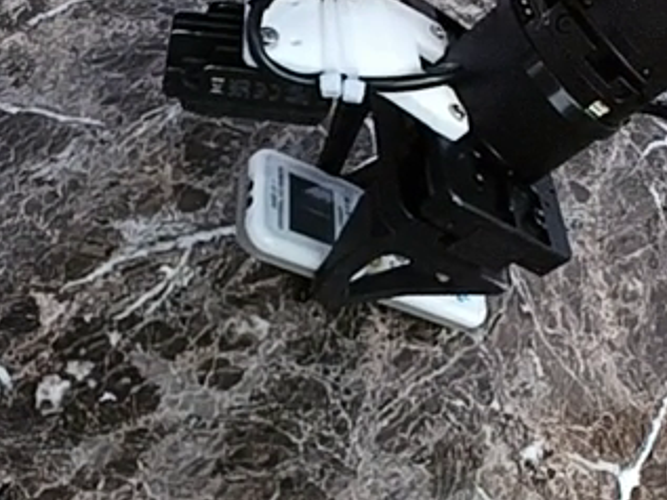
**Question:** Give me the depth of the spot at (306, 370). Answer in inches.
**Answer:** 12.3

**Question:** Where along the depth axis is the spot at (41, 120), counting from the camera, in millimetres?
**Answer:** 316

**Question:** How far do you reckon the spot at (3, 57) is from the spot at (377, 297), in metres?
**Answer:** 0.216

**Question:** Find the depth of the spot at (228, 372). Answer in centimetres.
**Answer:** 29.7

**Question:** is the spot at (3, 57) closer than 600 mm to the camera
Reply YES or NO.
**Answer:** YES

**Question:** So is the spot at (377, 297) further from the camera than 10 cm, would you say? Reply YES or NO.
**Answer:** YES

